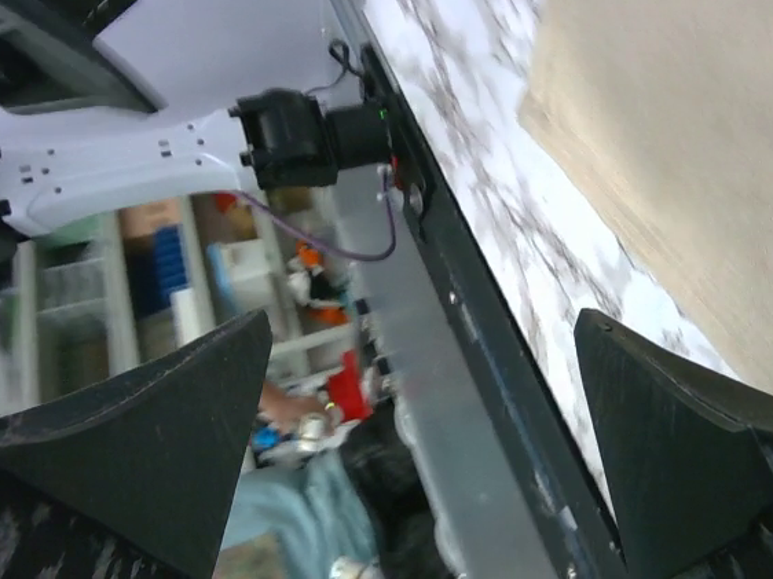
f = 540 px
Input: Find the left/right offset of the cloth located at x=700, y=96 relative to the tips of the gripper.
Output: Right by 99mm
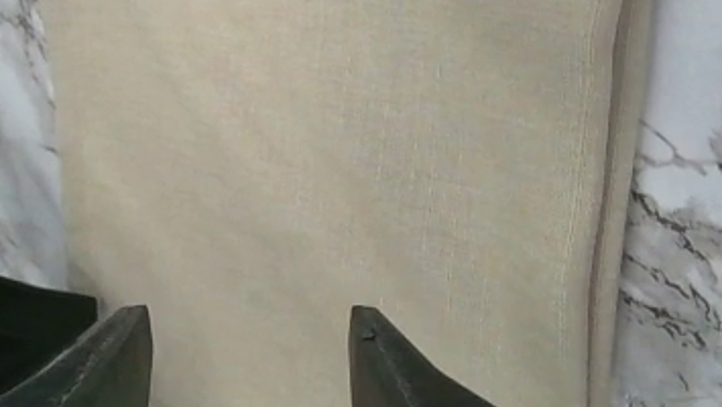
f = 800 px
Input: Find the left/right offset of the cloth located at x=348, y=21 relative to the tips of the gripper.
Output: Right by 29mm
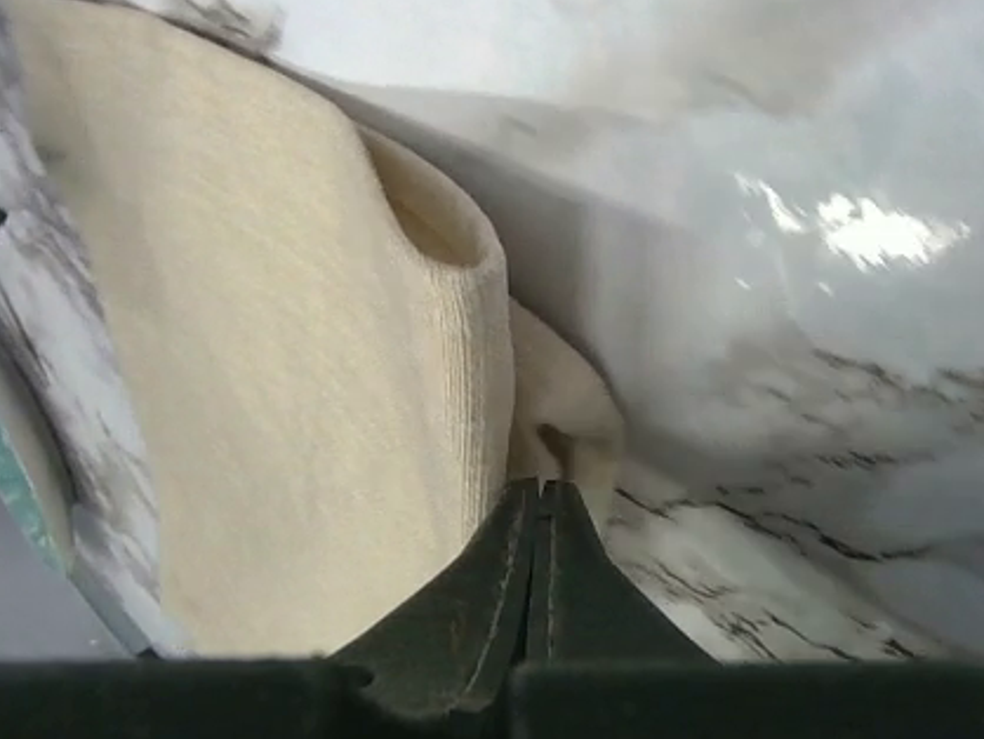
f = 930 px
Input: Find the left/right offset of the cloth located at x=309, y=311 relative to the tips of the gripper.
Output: Left by 56mm
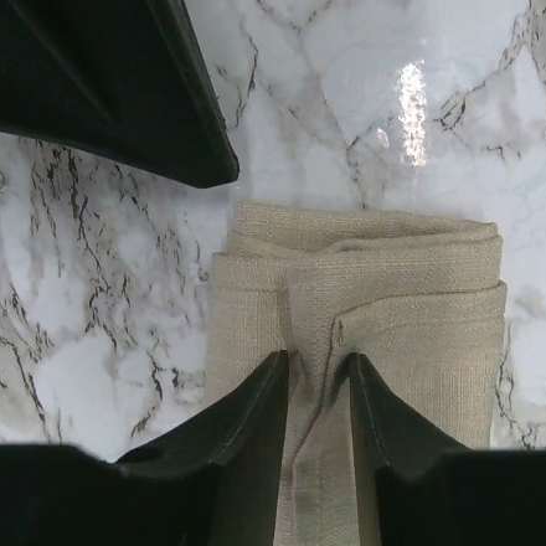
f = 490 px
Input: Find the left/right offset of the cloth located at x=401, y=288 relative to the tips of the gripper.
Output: Right by 26mm
